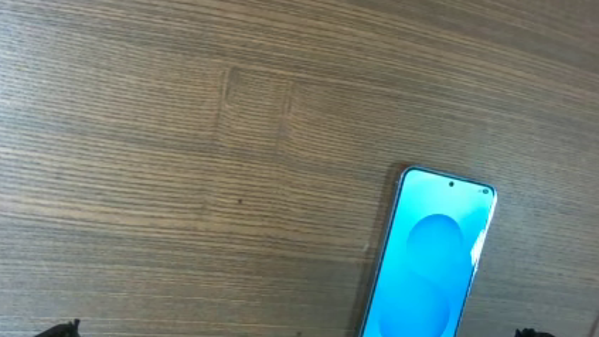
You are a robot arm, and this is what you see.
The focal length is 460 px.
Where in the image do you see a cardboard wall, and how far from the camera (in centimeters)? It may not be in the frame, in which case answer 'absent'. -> absent
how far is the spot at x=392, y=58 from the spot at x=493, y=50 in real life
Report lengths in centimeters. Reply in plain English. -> Estimated: 7.2 cm.
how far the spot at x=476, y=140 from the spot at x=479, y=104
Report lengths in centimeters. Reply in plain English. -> About 2.4 cm apart.
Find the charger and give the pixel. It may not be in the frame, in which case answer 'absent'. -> absent
